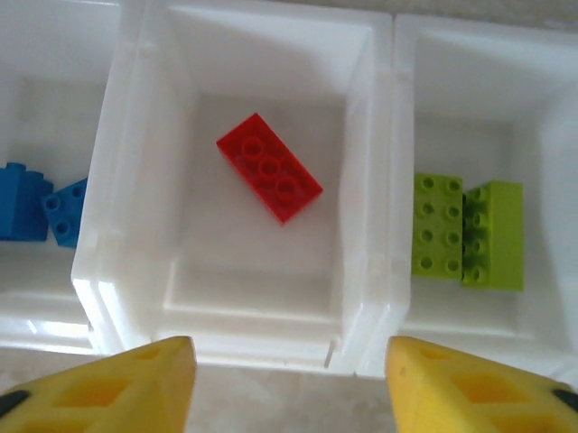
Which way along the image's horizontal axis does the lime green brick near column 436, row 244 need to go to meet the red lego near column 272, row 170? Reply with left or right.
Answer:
Left
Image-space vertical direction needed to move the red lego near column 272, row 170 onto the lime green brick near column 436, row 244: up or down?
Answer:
Down
